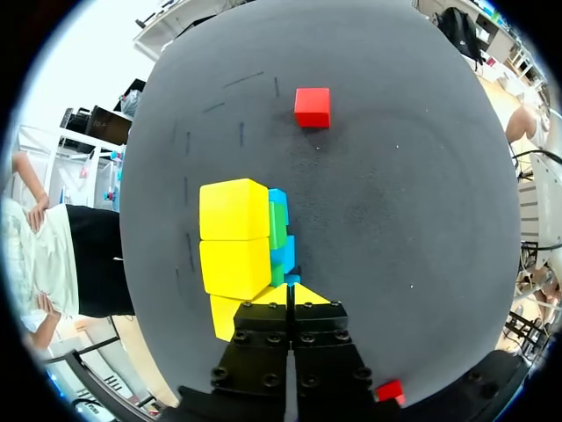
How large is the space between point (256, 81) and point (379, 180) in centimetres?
19.0

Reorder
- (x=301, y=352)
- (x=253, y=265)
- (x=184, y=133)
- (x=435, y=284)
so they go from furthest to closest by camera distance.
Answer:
(x=184, y=133), (x=435, y=284), (x=253, y=265), (x=301, y=352)

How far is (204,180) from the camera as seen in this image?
0.648 feet

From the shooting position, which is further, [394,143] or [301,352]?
[394,143]

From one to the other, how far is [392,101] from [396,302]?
210 millimetres

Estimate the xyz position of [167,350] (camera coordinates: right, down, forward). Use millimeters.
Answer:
(-226, 250, 214)

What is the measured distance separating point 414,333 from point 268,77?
346mm

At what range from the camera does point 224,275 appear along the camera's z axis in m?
0.086

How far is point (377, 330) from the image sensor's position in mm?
147

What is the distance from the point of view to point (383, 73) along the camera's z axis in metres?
0.153

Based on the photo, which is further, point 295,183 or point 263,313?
point 295,183

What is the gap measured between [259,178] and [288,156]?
0.120 feet

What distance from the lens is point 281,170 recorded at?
17.6 centimetres

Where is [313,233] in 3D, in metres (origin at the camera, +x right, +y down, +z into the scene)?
(0.022, 0.017, 0.166)

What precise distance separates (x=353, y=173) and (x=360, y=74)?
0.130m

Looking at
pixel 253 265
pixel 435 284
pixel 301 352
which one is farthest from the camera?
pixel 435 284

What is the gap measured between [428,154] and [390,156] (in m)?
0.047

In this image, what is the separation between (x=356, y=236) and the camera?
157 millimetres

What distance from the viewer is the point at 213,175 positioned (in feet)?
0.638

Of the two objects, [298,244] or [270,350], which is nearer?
[270,350]

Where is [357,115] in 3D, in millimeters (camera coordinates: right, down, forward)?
(69, -101, 160)

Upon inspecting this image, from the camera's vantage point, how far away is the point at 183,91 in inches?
8.79

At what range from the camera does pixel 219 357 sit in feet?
0.612
